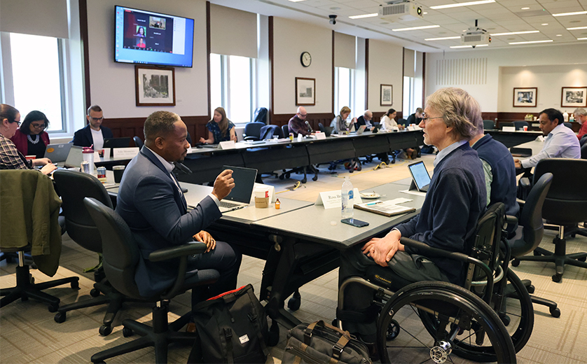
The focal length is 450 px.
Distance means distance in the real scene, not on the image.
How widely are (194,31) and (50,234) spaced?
640 cm

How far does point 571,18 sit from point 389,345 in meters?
10.3

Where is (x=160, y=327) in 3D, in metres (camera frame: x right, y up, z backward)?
(-0.70, -0.76, -2.37)

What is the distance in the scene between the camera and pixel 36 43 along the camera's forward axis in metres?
6.85

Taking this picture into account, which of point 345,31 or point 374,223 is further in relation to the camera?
point 345,31

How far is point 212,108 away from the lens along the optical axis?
31.3 ft

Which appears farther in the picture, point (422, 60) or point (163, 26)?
point (422, 60)

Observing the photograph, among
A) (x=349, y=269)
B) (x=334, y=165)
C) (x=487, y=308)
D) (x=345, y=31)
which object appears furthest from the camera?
(x=345, y=31)

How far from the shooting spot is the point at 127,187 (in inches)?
86.2

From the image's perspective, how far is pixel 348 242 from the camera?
2.10 meters

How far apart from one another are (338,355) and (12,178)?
85.8 inches

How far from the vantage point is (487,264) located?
1980 millimetres

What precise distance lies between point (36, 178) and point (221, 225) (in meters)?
1.16

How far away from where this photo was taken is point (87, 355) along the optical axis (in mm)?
2395

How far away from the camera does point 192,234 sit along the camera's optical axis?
218 cm

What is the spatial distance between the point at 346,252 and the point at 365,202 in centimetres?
75

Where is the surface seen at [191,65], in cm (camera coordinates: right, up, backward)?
(-190, 218, -848)

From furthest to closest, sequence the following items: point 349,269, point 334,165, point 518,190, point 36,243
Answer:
point 334,165 > point 518,190 > point 36,243 > point 349,269

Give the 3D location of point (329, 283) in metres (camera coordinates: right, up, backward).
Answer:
(0.27, -0.77, -3.46)

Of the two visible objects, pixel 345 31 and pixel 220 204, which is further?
pixel 345 31

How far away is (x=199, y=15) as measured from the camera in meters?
8.53

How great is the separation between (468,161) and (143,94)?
7.02 metres

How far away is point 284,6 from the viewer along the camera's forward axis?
8.99m
